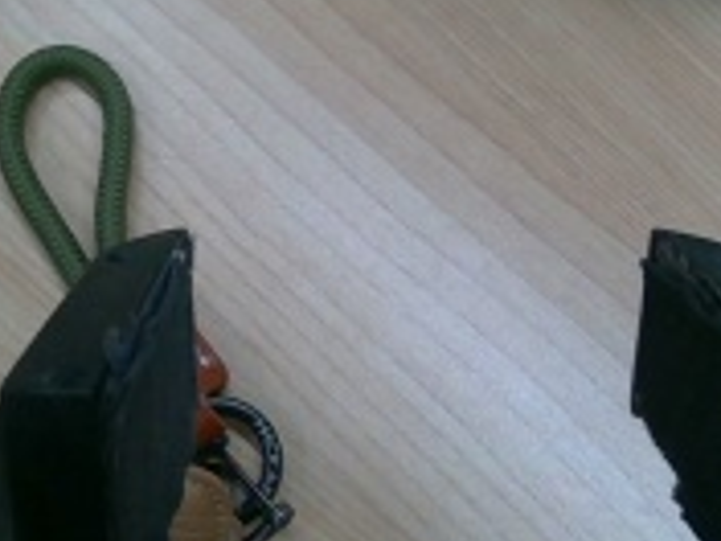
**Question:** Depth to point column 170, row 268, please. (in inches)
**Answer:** About 3.6 in from the camera.

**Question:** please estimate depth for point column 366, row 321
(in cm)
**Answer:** About 20.3 cm from the camera.

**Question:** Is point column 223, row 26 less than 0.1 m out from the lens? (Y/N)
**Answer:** N.

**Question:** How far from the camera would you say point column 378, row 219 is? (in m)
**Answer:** Point column 378, row 219 sits about 0.210 m away.

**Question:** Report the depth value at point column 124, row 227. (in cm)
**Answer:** I'd say 20.1 cm.

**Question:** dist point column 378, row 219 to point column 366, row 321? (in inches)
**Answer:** The distance is about 1.0 in.

